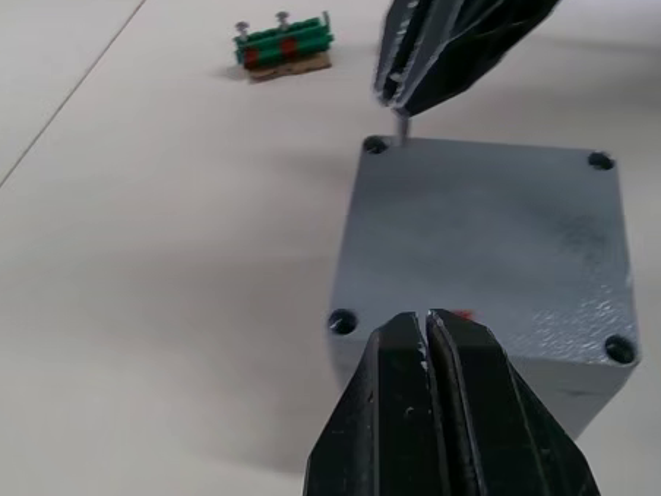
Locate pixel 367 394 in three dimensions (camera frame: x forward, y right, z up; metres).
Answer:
(0.070, 0.005, -0.018)

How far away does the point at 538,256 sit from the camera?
0.14 meters

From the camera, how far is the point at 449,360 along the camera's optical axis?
0.245 ft

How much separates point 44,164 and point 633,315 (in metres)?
0.26

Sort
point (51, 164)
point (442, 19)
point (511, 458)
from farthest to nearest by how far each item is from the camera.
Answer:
point (51, 164) → point (442, 19) → point (511, 458)

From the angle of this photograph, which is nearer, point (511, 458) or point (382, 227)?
point (511, 458)

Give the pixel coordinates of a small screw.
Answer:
(401,123)

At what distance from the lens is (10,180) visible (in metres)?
0.28

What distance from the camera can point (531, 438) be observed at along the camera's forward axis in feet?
0.20

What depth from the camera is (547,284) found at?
13.7cm

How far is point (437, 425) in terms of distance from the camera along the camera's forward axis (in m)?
0.07

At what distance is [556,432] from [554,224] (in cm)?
9.4

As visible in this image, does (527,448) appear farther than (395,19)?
No

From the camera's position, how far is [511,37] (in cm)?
12.9

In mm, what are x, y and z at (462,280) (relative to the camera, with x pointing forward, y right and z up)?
(140, 33, -8)

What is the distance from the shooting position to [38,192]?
27.2cm

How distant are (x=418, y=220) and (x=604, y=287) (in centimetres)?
4.9

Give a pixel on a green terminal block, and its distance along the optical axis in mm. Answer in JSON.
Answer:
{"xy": [282, 47], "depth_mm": 297}

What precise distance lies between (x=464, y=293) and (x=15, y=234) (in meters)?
0.21
